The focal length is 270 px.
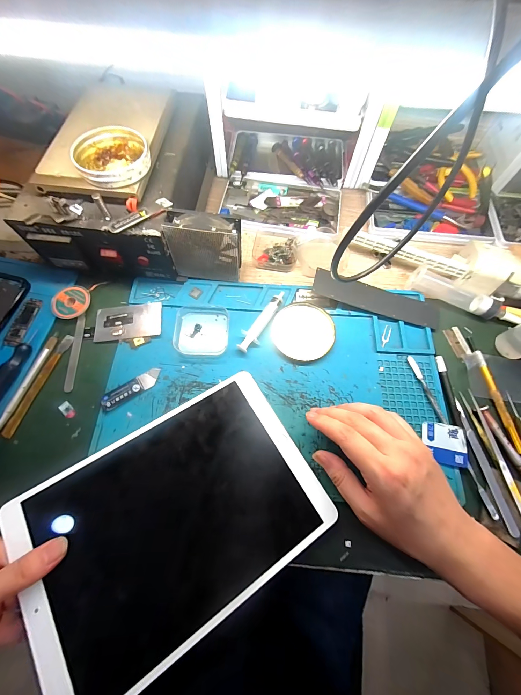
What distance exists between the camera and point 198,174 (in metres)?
0.40

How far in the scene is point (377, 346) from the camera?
328 millimetres

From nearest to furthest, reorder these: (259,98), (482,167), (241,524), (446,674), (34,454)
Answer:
(241,524) → (34,454) → (259,98) → (482,167) → (446,674)

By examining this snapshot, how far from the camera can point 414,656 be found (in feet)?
2.52

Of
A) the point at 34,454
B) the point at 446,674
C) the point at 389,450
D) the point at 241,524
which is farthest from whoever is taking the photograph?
the point at 446,674

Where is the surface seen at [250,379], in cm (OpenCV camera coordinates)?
(-1.1, 3.7, 30.6)

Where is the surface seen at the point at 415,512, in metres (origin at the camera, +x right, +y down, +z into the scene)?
(0.119, 0.126, 0.206)

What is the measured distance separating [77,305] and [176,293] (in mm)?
119

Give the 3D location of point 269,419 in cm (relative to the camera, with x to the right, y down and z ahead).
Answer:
(1.0, 7.7, 28.9)

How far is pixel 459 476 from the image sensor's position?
0.27m

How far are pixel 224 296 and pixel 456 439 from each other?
31.0 cm

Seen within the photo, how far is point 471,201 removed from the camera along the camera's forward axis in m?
0.42

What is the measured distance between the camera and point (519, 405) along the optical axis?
1.015 ft

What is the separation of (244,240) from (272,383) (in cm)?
21.7

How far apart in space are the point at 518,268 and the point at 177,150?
43.6cm

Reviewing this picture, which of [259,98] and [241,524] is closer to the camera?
[241,524]

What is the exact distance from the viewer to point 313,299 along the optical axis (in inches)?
13.80

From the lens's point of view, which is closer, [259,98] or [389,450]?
[389,450]

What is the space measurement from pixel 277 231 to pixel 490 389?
335mm

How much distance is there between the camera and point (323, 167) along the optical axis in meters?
0.42

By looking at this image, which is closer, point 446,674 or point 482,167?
point 482,167

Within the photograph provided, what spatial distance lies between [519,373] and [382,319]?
16.8 centimetres

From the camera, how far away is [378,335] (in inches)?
13.14
